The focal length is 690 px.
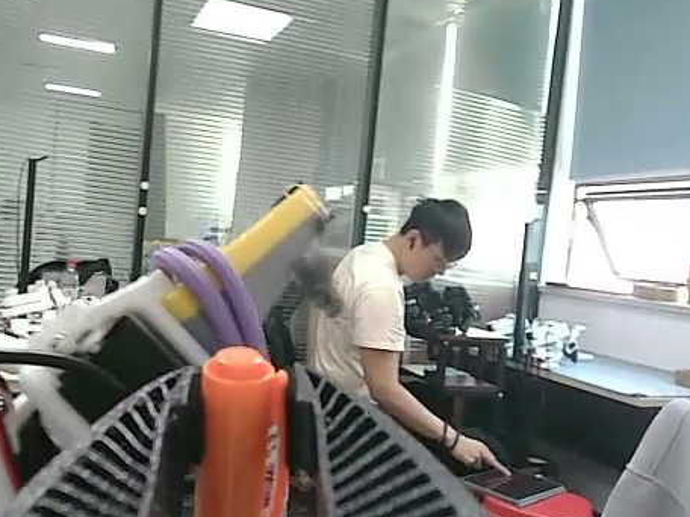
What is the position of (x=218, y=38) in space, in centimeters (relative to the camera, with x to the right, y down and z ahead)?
(-49.6, -86.5, 267.1)

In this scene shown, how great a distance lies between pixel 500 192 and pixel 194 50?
1.493 m

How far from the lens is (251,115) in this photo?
2745 millimetres

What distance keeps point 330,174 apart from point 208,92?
23.92 inches

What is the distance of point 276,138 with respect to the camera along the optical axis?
9.161ft

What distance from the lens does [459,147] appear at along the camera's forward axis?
123.20 inches

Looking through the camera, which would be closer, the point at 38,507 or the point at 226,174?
the point at 38,507

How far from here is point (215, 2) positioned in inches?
104.60

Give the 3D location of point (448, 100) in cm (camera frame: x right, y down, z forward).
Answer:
(45.6, -70.1, 309.9)

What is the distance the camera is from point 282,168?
2.809m

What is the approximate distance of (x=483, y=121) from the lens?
3.165m

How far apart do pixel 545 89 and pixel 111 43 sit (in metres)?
1.937

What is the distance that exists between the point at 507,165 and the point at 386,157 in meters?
0.591

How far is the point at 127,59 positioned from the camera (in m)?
2.536

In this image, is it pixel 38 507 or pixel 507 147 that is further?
pixel 507 147

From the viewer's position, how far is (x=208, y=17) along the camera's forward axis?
2649 mm

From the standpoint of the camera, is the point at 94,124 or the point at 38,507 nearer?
the point at 38,507
